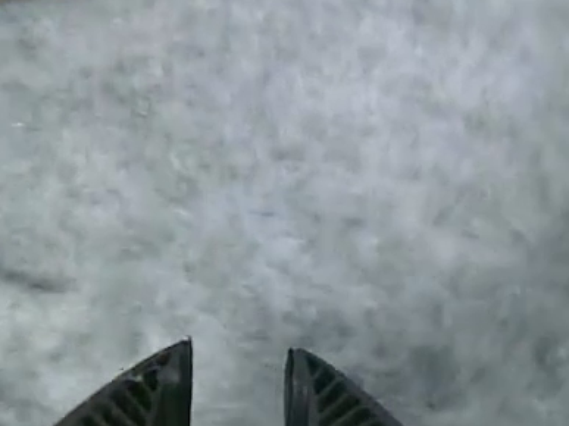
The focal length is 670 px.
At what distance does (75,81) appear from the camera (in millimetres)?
159

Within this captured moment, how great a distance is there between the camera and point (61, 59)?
0.526 ft

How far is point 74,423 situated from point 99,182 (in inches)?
2.72

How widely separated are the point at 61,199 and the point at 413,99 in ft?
0.276

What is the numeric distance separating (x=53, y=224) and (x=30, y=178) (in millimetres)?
13

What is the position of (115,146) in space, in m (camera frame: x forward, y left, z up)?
(0.155, 0.040, 0.016)

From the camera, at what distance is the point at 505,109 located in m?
0.153

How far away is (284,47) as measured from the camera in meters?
0.158

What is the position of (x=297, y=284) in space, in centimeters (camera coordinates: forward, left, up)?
(14.7, -0.3, -1.6)

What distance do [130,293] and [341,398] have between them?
60 mm

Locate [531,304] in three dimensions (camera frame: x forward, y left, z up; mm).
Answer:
(144, -52, -20)

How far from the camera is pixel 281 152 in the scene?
0.153m

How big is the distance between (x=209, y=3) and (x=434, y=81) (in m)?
0.056

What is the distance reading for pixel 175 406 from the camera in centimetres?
11.3

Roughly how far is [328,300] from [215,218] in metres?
0.031

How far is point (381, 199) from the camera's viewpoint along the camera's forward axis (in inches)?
5.89

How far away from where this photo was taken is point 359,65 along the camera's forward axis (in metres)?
0.156

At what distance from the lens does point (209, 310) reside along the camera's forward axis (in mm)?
146
